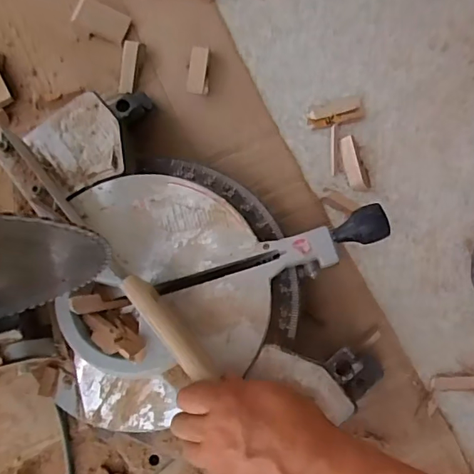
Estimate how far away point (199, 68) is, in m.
0.613
